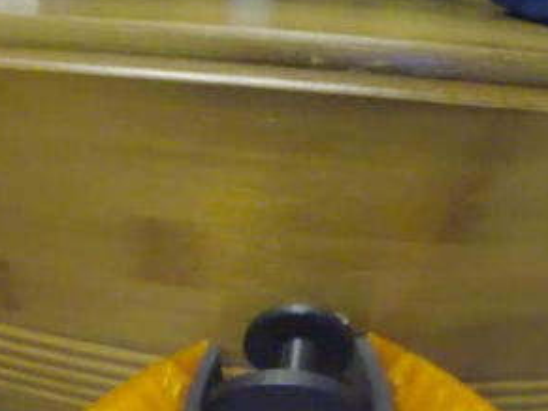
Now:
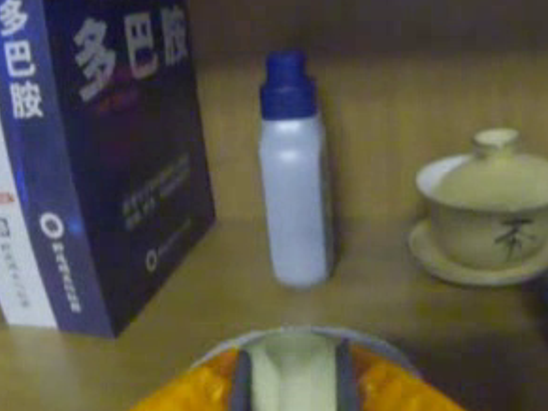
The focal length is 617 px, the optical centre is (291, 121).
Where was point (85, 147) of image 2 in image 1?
out of view
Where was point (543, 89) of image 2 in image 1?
out of view
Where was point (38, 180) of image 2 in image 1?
out of view
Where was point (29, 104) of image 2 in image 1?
out of view
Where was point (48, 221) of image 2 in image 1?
out of view
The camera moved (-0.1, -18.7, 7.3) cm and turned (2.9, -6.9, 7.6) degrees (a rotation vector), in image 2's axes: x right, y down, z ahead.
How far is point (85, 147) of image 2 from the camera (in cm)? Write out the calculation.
Same point in image 1: out of view, so can't triangulate
Depth by eye: about 27.2 cm
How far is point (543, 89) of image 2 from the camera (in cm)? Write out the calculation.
Same point in image 1: out of view, so can't triangulate
Depth by eye: about 38.4 cm
